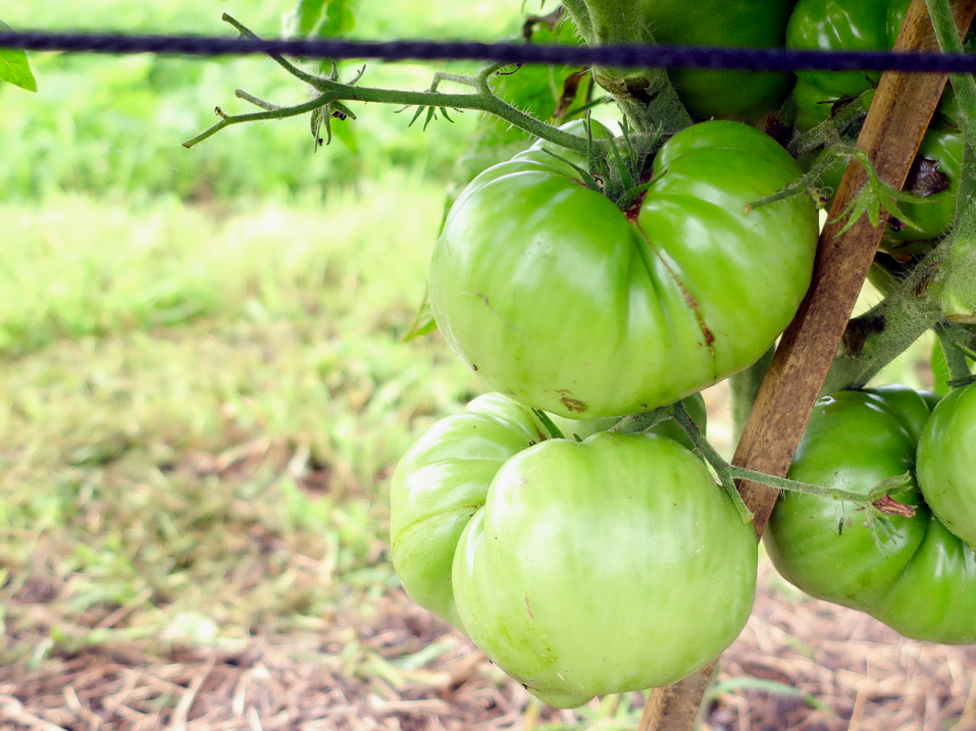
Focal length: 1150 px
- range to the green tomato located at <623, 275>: 10.7in
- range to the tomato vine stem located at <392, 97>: 10.4in
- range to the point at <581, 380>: 10.7in
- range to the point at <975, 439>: 11.9in
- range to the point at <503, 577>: 11.2in
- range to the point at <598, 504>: 11.2in
